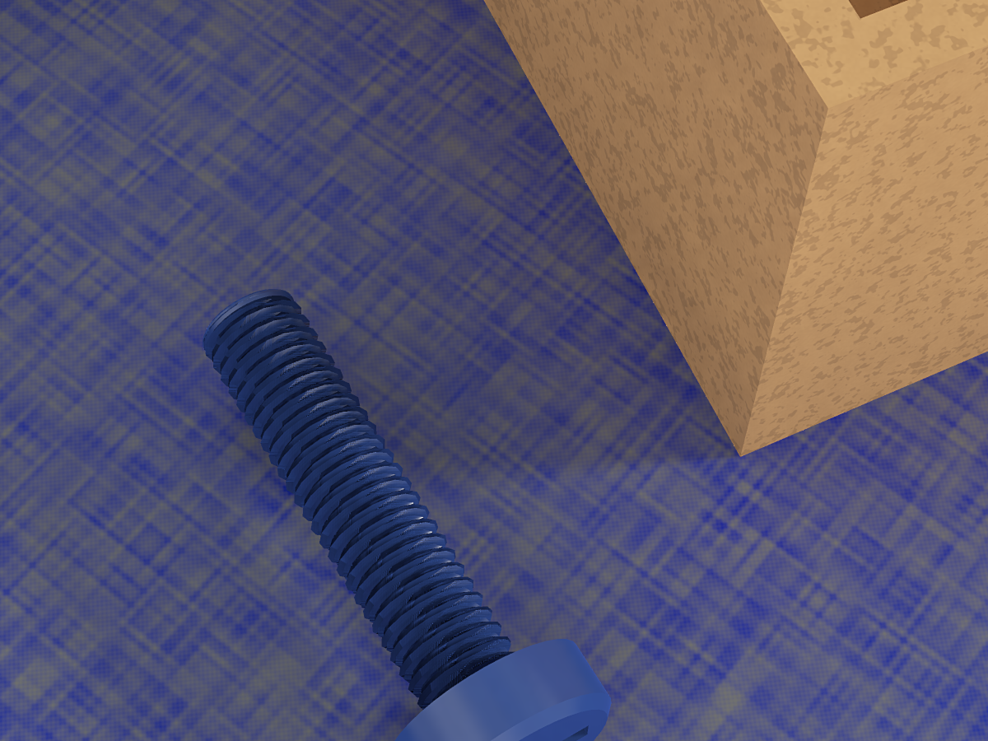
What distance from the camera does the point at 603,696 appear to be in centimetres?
37.9

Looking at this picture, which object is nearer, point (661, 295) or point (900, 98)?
point (900, 98)

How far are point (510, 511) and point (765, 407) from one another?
0.171 feet

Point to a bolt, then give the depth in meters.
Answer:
[393, 542], 0.392 meters

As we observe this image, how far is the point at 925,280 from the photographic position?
15.53 inches

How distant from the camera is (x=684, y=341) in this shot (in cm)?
43.5

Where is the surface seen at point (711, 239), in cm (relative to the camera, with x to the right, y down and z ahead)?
(3.8, -2.3, 39.5)

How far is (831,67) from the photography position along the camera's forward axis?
32.6 centimetres

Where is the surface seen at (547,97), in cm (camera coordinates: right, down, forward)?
(1.1, -5.6, 46.0)

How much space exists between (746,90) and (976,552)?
117 millimetres

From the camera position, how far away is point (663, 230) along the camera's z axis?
1.378 feet

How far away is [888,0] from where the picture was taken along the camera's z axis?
1.557ft

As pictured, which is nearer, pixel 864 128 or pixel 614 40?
pixel 864 128

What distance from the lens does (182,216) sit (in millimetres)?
453

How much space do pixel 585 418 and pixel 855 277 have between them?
7.3cm

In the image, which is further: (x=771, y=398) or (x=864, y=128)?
(x=771, y=398)

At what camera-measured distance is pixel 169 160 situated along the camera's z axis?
0.459 m

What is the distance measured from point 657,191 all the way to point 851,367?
49 mm
